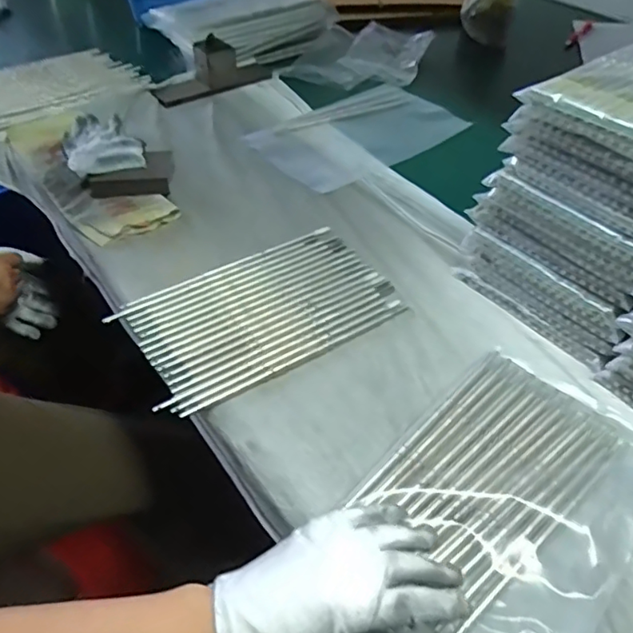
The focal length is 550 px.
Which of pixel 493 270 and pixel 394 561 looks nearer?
pixel 394 561

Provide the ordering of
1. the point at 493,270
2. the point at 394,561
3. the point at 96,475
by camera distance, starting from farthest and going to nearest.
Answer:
the point at 96,475
the point at 493,270
the point at 394,561

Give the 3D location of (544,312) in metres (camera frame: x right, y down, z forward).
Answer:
(0.236, -0.004, 0.573)

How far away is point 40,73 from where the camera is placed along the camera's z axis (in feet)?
3.229

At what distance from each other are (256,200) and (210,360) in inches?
10.59

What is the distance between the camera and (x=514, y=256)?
1.893 feet

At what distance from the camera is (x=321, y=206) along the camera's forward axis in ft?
2.386

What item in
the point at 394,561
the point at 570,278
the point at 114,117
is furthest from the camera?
the point at 114,117

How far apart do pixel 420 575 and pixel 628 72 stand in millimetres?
479

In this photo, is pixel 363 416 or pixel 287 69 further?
pixel 287 69

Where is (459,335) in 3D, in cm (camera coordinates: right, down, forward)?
(14.7, 1.9, 57.1)

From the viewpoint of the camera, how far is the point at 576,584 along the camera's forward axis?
0.391 metres

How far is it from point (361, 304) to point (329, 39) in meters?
0.726

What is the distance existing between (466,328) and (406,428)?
0.486 feet

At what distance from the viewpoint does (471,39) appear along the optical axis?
3.829ft

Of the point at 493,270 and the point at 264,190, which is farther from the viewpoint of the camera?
the point at 264,190

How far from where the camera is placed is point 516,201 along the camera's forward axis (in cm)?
54.8

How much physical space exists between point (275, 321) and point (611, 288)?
1.062 ft

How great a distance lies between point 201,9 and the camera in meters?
1.037

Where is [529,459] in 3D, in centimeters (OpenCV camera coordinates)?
(17.8, 11.9, 46.2)

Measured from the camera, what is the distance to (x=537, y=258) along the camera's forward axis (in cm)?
56.1

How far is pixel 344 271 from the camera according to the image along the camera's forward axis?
63.8cm

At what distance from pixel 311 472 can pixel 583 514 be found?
0.217 m
